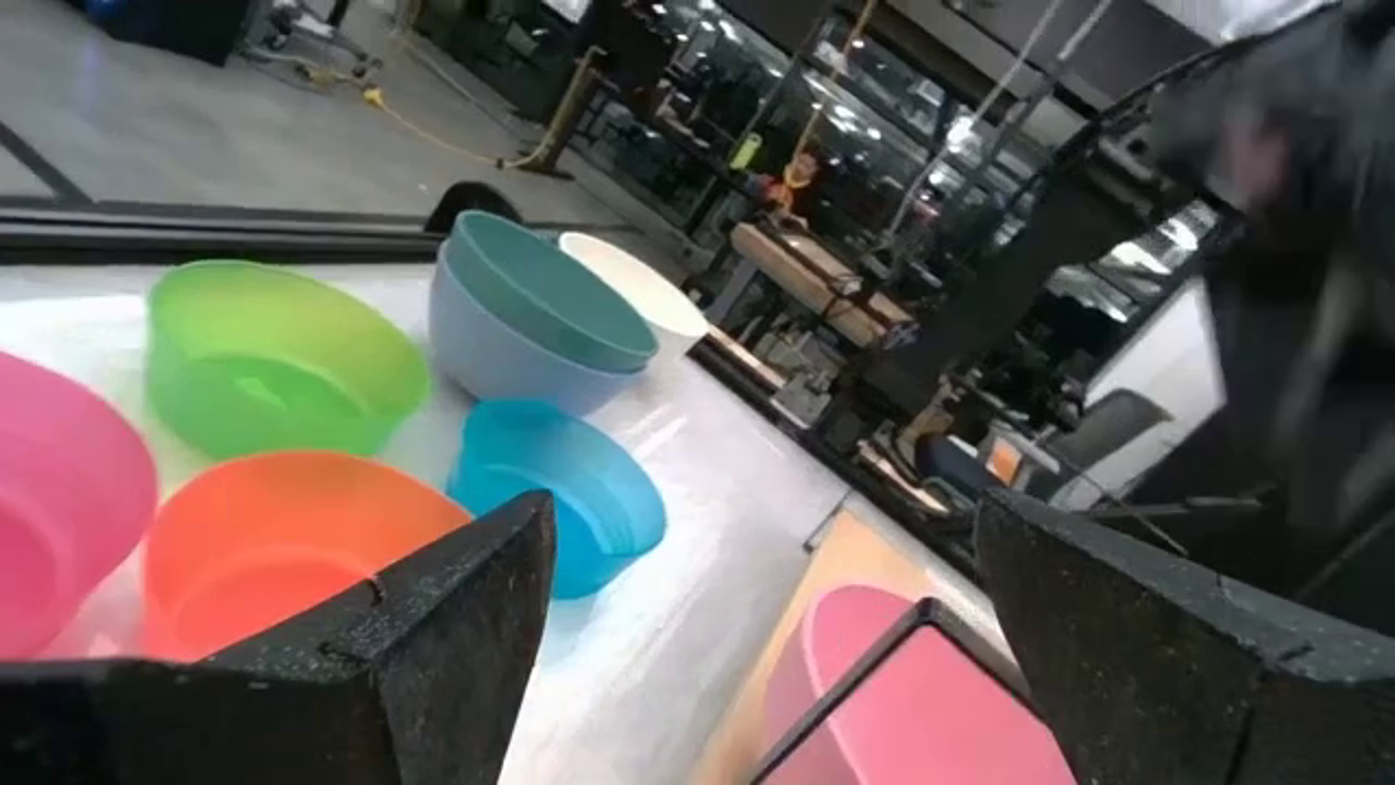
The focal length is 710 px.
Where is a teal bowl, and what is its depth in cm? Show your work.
Pixel: (578, 334)
Opposite edges: (454, 231), (645, 365)
Span in pixels = √((645 - 454)² + (365 - 231)²) = 233 px
Actual span ≈ 13.0 cm
Distance from the camera = focal length · actual span / span in pixels = 710 · 13.0 / 233 = 39.6 cm
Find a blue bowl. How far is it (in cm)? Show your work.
Pixel: (530, 448)
Opposite edges: (472, 410), (631, 563)
Span in pixels = √((631 - 472)² + (563 - 410)²) = 221 px
Actual span ≈ 11.6 cm
Distance from the camera = focal length · actual span / span in pixels = 710 · 11.6 / 221 = 37.3 cm
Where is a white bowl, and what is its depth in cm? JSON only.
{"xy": [657, 297], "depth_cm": 70.6}
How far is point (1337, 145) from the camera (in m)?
0.215
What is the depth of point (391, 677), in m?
0.060
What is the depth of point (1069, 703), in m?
0.084
